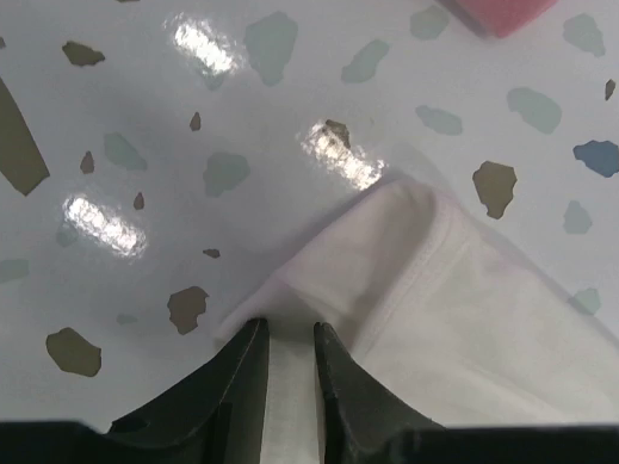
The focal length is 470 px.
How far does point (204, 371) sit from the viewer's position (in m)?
0.098

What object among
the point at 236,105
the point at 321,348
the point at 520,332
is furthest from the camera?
the point at 520,332

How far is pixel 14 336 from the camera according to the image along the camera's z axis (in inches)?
5.66

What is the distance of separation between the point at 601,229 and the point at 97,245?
0.559 feet

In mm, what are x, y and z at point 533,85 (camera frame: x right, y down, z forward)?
(71, -46, 148)

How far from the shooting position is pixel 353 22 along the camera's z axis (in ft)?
0.446

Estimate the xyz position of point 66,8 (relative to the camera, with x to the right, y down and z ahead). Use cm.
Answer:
(-6.4, -5.9, 12.5)

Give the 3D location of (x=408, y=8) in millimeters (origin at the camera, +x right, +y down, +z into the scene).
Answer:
(29, -65, 137)

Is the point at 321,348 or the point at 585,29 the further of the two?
the point at 585,29

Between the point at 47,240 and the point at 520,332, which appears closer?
the point at 47,240

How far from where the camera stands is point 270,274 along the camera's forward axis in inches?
5.92

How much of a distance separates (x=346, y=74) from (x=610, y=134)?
9.3 cm

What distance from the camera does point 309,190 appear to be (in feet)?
0.478

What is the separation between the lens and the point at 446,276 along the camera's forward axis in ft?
0.497

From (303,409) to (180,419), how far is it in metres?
0.094

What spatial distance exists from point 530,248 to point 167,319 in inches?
4.96

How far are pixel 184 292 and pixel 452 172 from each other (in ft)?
0.310

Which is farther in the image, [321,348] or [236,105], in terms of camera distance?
[236,105]

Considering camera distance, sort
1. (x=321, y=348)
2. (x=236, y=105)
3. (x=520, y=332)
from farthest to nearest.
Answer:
(x=520, y=332) > (x=236, y=105) > (x=321, y=348)

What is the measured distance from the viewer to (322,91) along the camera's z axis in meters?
0.139

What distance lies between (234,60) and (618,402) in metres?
0.189

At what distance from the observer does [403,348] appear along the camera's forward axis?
0.511 ft

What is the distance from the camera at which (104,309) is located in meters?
0.146
